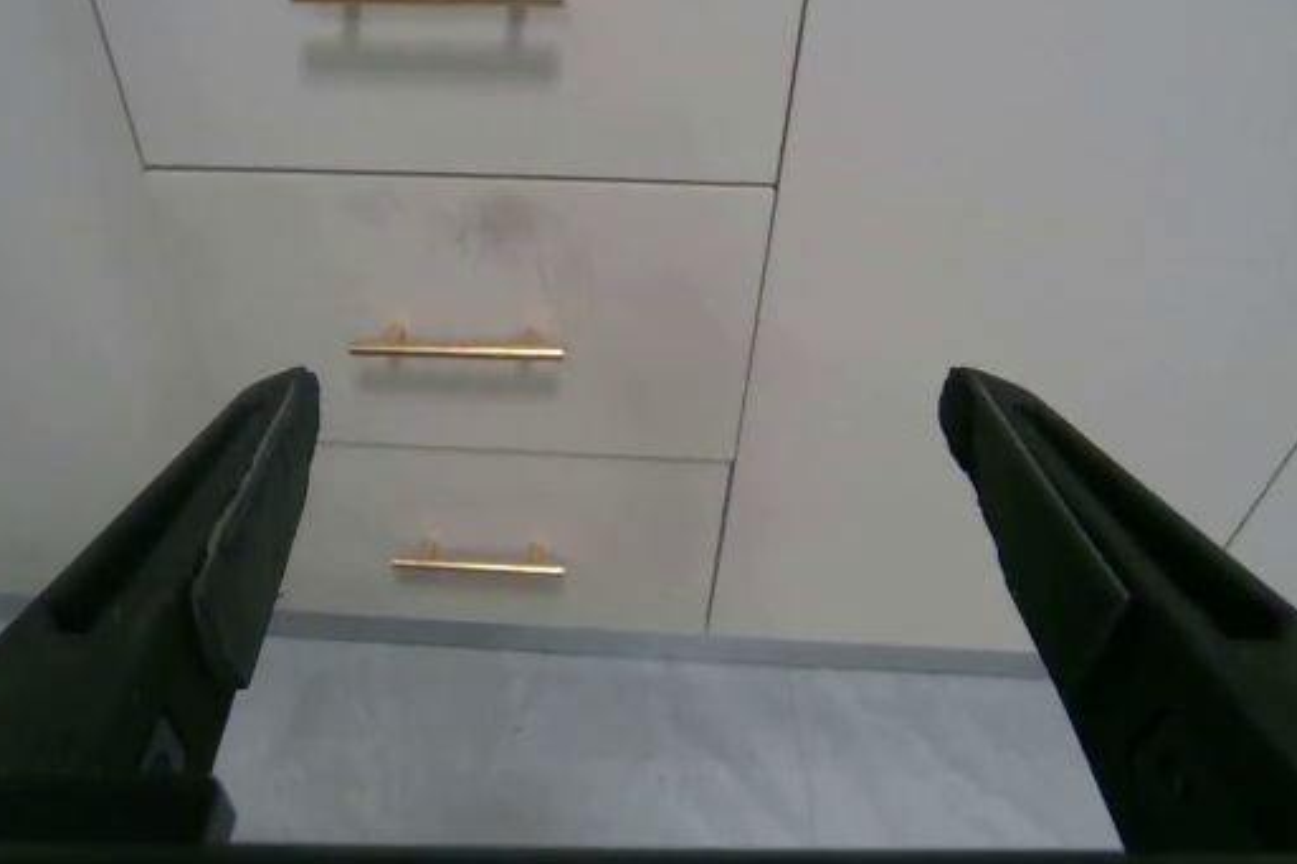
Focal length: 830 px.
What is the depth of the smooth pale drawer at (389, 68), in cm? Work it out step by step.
Real size ≈ 40.4 cm
Edges: (117, 68), (791, 68)
Size in the image = 791 − 117 = 674 px
Depth = focal length × real size ÷ size in the image = 830 × 40.4 ÷ 674 = 49.8 cm
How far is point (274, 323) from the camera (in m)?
0.606
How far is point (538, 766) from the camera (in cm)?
78.8
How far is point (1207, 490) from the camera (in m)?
0.651
